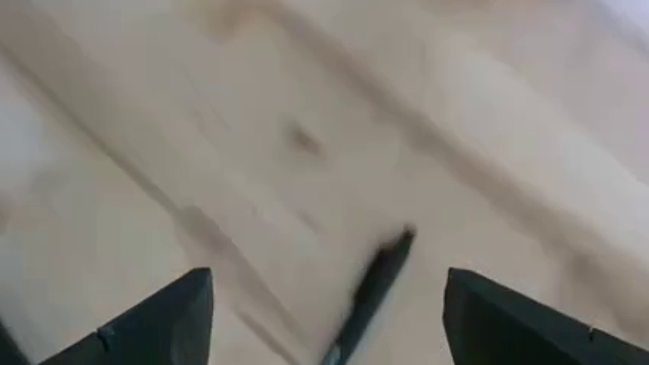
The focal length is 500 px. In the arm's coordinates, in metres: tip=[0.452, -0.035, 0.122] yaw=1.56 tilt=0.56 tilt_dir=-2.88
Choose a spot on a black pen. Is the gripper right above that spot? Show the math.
Black pen: at (382, 270)
Spot straight below the gripper: (358, 296)
Gap right in the image ≈ 0.011 m
Gap up in the image ≈ 0.011 m
Image right, in the arm's axes = (cos(yaw), sin(yaw)) = (cos(1.56), sin(1.56)) = (0.011, 1.000)
Image up, in the arm's axes = (-sin(yaw), cos(yaw)) = (-1.000, 0.011)
Move = gap right * image right + gap up * image up = 0.011 * (0.011, 1.000) + 0.011 * (-1.000, 0.011) = (-0.011, 0.011) m
New position = tip + move = (0.452, -0.035) + (-0.011, 0.011) = (0.441, -0.024) m
Length of the move = sqrt((-0.011)^2 + 0.011^2) = 0.016 m
Lined up (within 0.02 m)? 0.016 < 0.02, so yes
